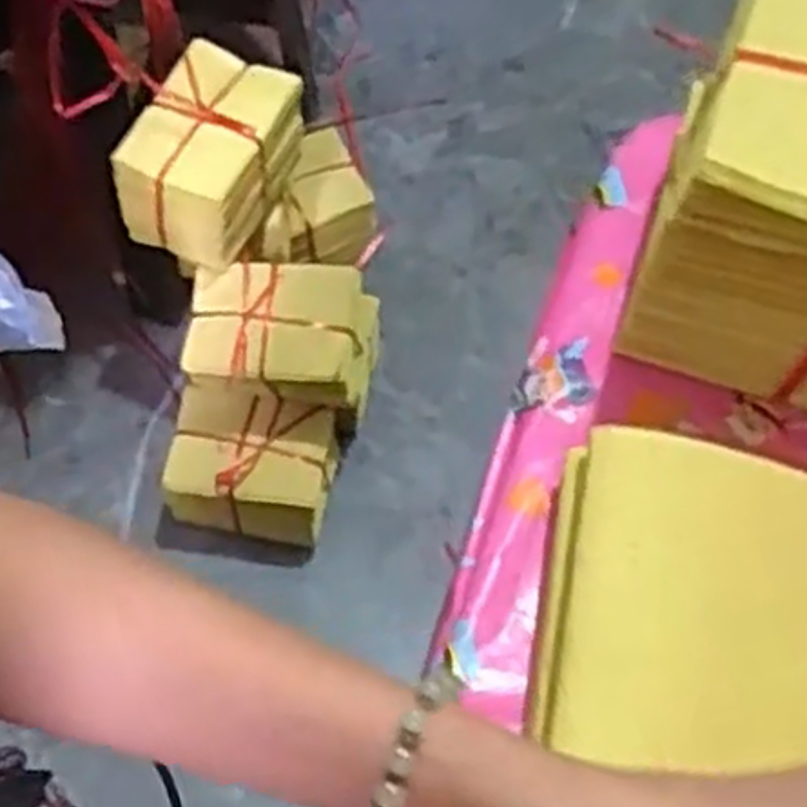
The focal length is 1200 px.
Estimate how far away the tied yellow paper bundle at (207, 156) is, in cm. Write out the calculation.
Endpoints: (257, 65), (151, 247)
True size ≈ 20.8 cm
Size in the image = √((257 − 151)² + (247 − 65)²) = 211 px
Distance from the camera = focal length × true size ÷ size in the image = 1200 × 20.8 ÷ 211 = 118.3 cm
